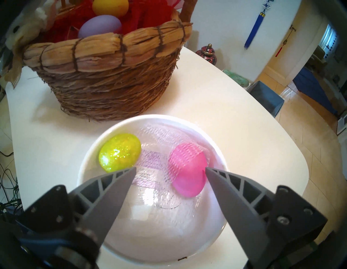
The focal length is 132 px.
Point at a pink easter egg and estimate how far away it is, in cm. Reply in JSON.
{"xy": [187, 169], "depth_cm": 12.2}
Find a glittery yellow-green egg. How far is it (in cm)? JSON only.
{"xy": [119, 157], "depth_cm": 11.8}
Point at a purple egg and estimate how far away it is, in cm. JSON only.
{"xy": [99, 25], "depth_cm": 11.9}
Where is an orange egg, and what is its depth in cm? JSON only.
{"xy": [110, 7], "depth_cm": 13.5}
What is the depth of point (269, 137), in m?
0.229
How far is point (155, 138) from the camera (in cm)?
16.2
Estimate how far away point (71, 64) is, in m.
0.097
